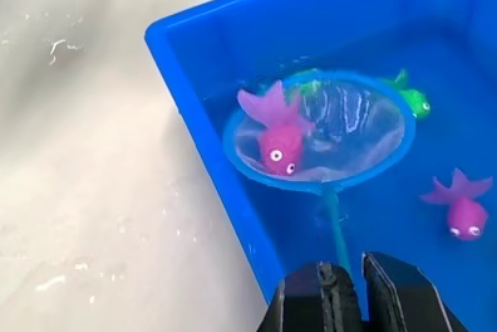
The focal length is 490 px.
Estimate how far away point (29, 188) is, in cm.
29.6
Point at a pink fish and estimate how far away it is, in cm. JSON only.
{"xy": [468, 216], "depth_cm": 21.8}
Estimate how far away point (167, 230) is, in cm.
26.7
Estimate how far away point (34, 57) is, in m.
0.372
